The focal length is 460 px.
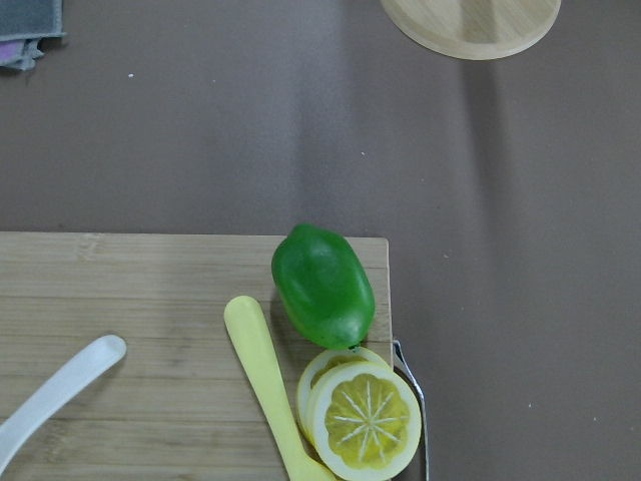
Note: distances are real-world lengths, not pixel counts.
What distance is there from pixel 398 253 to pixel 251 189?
10.8cm

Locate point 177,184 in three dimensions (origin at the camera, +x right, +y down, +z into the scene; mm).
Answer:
(-99, -37, 319)

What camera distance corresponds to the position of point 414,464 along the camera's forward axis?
266 millimetres

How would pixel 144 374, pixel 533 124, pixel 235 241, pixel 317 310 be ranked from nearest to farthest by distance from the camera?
1. pixel 317 310
2. pixel 144 374
3. pixel 235 241
4. pixel 533 124

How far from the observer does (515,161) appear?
1.083ft

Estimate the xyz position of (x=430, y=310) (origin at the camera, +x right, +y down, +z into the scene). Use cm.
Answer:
(6.9, 4.5, 29.5)

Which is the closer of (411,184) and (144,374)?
(144,374)

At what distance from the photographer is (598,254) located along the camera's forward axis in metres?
0.309

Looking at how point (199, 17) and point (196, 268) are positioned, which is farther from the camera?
point (199, 17)

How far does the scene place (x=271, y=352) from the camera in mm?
261

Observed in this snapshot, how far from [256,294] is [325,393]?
72mm

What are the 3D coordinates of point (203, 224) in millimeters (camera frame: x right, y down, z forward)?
(-79, -9, 310)

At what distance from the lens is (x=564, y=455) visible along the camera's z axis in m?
0.270

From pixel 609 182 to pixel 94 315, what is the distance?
352 mm

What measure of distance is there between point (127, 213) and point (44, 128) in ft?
0.307

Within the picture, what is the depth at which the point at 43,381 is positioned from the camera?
26.3 centimetres

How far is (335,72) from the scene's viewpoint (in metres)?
0.350

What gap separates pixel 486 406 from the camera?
278 millimetres

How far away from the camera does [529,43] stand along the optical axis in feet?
1.174

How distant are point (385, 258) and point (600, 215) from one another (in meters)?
0.157

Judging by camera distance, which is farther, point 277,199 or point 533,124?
point 533,124

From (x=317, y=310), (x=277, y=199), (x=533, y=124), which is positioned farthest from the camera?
(x=533, y=124)
